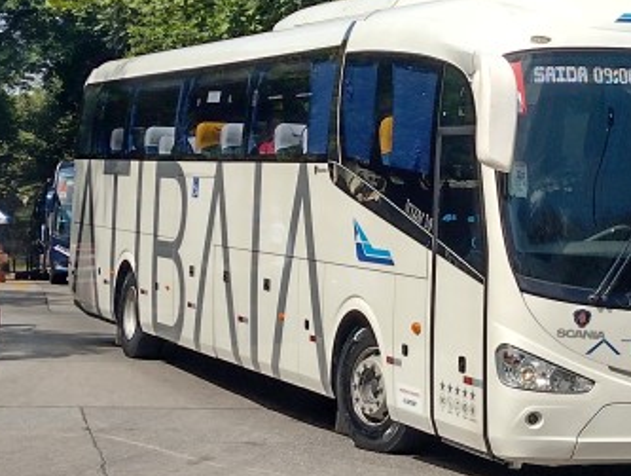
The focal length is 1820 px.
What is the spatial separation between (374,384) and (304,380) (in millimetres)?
1564

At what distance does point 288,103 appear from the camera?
51.9 ft

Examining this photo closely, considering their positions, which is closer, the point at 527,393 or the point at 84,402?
the point at 527,393

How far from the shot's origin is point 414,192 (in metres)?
12.9

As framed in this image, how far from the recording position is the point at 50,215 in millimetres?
48987

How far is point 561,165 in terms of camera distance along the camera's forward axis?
11.6 m

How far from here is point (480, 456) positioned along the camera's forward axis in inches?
507

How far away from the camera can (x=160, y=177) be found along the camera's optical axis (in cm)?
1976

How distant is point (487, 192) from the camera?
11.8 meters

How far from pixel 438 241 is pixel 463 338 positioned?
792 mm

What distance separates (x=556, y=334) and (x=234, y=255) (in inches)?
244

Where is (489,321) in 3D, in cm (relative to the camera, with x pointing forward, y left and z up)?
(1167, -112, -54)

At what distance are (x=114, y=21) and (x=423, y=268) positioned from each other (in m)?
33.6

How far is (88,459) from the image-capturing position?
1310 centimetres

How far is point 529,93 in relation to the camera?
38.5 feet

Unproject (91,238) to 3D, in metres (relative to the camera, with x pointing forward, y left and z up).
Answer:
(23.23, 2.82, 0.00)

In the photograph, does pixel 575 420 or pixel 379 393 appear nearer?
pixel 575 420

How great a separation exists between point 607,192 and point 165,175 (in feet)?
28.4

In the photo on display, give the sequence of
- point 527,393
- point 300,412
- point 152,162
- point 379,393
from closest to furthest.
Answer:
point 527,393 < point 379,393 < point 300,412 < point 152,162

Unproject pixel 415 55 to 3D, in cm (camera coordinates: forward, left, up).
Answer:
(1310, -72, 131)

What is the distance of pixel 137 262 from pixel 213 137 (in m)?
3.22

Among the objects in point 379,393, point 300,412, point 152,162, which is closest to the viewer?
point 379,393

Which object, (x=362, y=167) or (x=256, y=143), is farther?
(x=256, y=143)
